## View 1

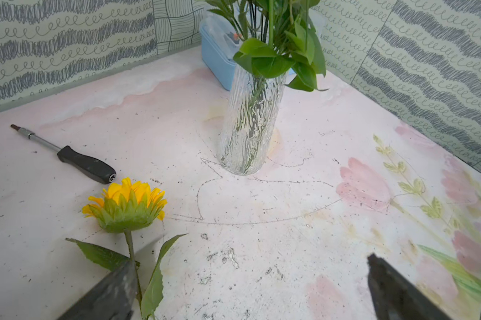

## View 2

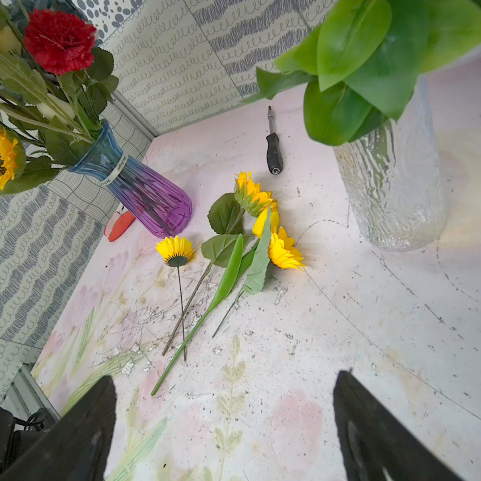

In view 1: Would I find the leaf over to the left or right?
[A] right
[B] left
B
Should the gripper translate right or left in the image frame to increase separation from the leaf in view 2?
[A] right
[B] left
B
